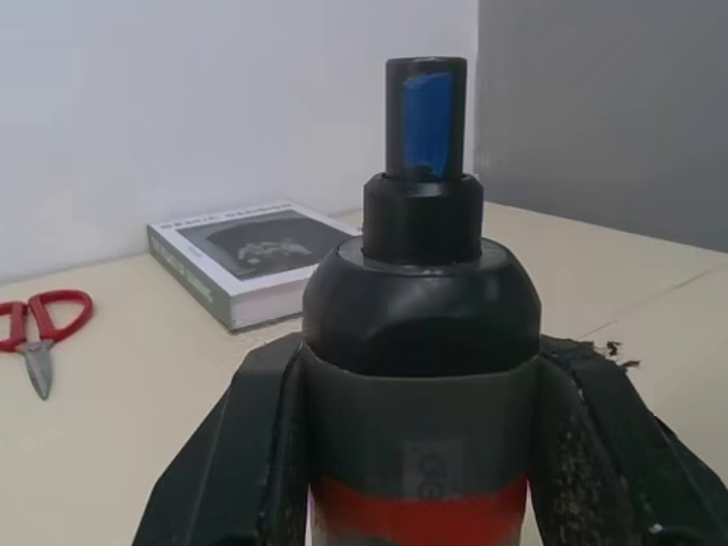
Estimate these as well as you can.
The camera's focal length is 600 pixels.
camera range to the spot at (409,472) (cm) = 7.6
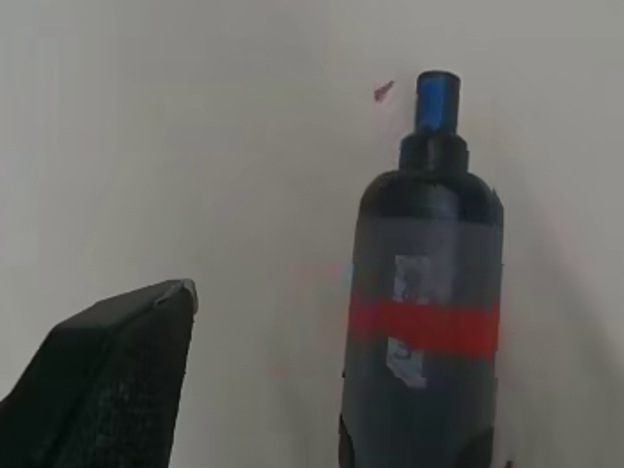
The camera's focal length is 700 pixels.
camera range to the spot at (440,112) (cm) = 14.9
